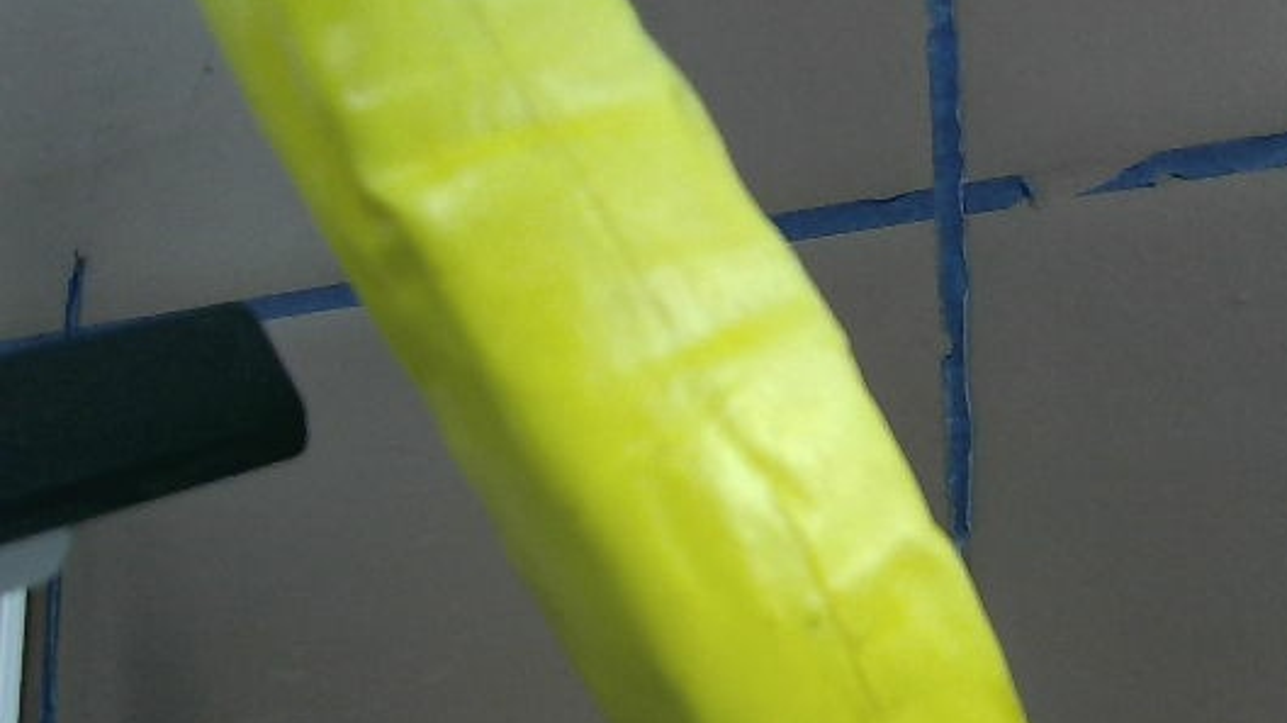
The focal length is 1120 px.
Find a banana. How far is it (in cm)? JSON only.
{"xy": [624, 351], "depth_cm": 10.9}
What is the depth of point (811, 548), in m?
0.111
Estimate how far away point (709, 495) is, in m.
0.108
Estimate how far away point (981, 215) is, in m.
0.345
